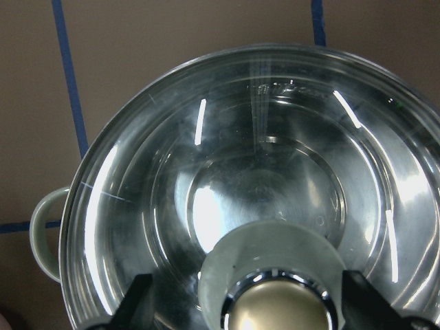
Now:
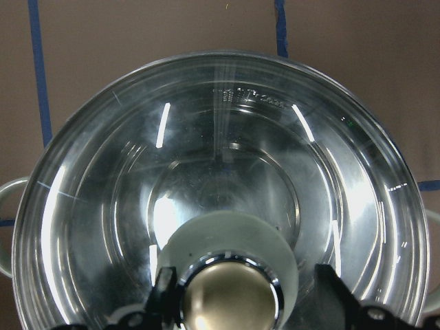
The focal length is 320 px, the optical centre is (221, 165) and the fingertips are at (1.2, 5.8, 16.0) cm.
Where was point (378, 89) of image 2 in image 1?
[426, 68]
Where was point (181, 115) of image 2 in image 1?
[217, 111]
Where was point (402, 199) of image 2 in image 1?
out of view
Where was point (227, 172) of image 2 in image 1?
[265, 166]
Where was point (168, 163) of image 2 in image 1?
[204, 161]
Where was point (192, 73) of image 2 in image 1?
[227, 71]
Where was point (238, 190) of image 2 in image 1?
[277, 185]
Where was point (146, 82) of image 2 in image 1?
[181, 83]
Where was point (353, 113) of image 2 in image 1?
[402, 101]
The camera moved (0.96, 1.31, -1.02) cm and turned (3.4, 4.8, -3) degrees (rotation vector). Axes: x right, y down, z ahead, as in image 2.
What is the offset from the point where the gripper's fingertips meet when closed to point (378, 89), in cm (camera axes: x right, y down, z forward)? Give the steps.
In image 1: (426, 68)
Lens distortion: small, but the point shifts too little to triangulate reliably
Estimated depth ≈ 31.3 cm
Right of the camera = (x − centre x) × depth / focal length = (378 − 221) × 31.3 / 320 = 15.4 cm
Down from the camera = (y − centre y) × depth / focal length = (89 − 165) × 31.3 / 320 = -7.4 cm
From the fingertips = (right, down, depth) − fingertips = (15.4, -7.4, 31.3) − (1.2, 5.8, 16.0) = (14.2, -13.2, 15.3) cm
Would the fingertips close on that exact spot? no
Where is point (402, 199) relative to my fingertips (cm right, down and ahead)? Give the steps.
In image 1: out of view, so can't triangulate
Estimated depth ≈ 18.7 cm
Right of the camera = (x − centre x) × depth / focal length = (402 − 221) × 18.7 / 320 = 10.6 cm
Down from the camera = (y − centre y) × depth / focal length = (199 − 165) × 18.7 / 320 = 2.0 cm
From the fingertips = (right, down, depth) − fingertips = (10.6, 2.0, 18.7) − (1.2, 5.8, 16.0) = (9.4, -3.8, 2.7) cm
Would the fingertips close on that exact spot? no
